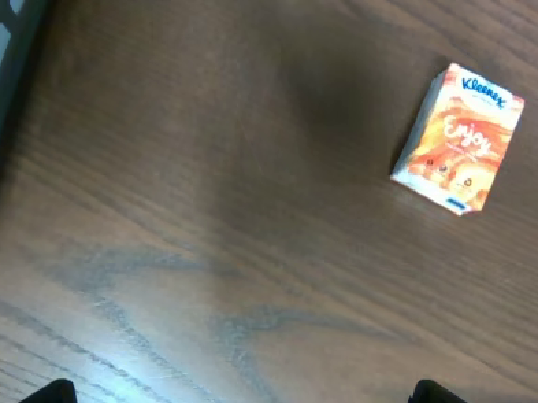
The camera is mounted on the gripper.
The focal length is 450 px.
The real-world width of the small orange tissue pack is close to 5.2 cm.
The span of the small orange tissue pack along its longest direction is 7.5 cm.
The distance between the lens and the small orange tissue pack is 24.8 cm.
